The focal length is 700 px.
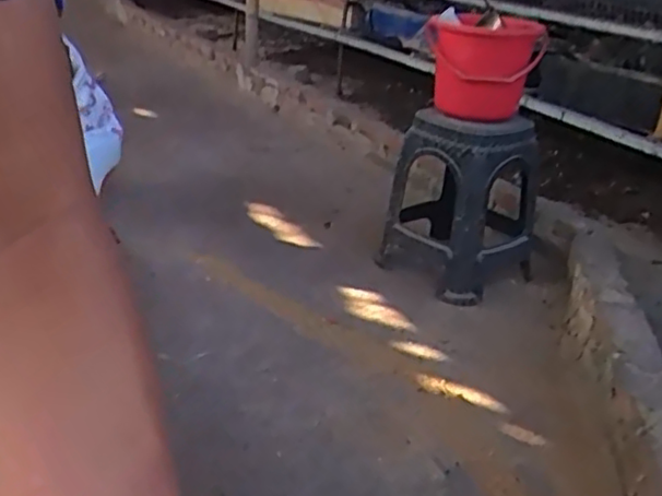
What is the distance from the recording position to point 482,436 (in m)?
1.452

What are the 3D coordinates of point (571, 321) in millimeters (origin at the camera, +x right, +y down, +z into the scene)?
(614, 188, 1802)

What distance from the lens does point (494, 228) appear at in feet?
6.981

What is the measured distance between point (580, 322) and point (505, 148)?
0.483m

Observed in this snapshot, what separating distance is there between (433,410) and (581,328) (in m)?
0.497

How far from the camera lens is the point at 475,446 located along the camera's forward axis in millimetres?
1431

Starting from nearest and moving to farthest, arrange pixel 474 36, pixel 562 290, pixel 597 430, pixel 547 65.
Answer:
pixel 597 430 < pixel 474 36 < pixel 562 290 < pixel 547 65

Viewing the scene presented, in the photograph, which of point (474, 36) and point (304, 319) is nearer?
point (474, 36)

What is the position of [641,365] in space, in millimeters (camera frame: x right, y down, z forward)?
(609, 230, 1386)

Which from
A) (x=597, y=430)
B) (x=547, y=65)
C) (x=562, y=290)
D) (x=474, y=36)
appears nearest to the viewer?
(x=597, y=430)

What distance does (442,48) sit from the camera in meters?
1.856

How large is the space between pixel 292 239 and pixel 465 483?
44.96 inches

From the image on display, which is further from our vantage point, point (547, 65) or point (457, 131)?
point (547, 65)

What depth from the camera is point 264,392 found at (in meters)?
1.610

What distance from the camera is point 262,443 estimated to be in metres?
1.437

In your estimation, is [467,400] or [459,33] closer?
[467,400]

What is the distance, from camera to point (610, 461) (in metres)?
1.346

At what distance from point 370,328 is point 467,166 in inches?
19.01

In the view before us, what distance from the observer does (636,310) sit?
5.279 feet

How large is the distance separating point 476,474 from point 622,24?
1.514 m

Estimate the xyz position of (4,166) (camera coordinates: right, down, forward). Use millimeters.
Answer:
(-110, -27, 236)

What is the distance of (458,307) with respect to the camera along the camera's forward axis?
194.9cm

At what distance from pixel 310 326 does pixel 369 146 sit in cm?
117.0
